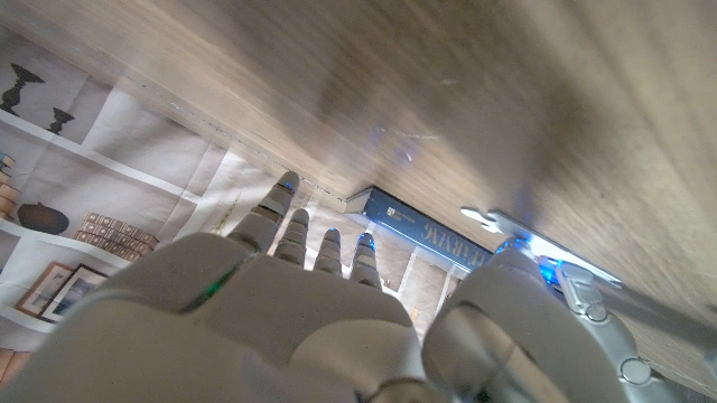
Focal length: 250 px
For this image, determine the depth of the spot at pixel column 64, row 287. Report lengths in m. No need to be exact.
0.49m.
For this image, determine the depth of the spot at pixel column 654, row 137. Report lengths in m. No need to be exact.
0.05m.
For this image, determine the depth of the spot at pixel column 417, row 134. Report lengths in m. No need to be exact.
0.10m.
